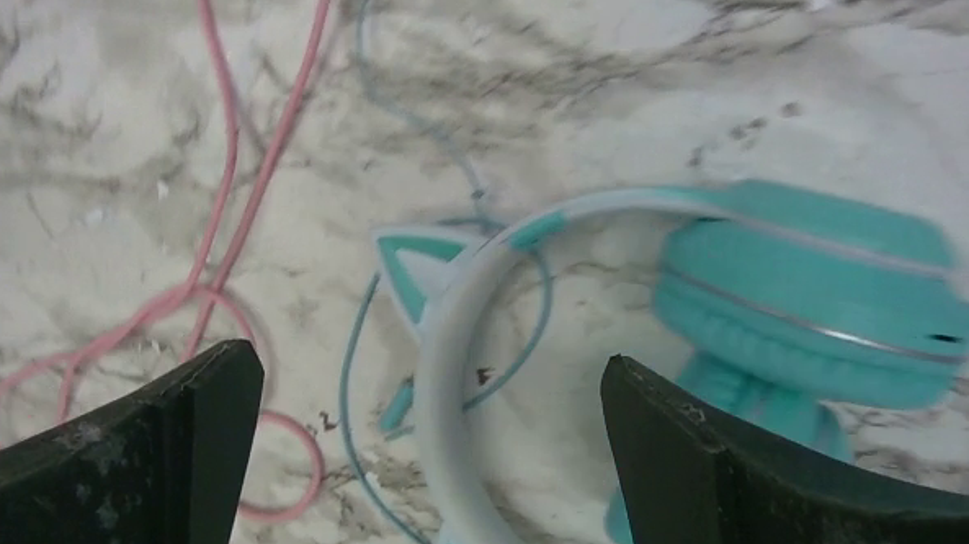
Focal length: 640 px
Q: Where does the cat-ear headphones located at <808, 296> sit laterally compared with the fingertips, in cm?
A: right by 10.3 cm
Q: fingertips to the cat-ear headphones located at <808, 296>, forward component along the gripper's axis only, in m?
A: 0.028 m
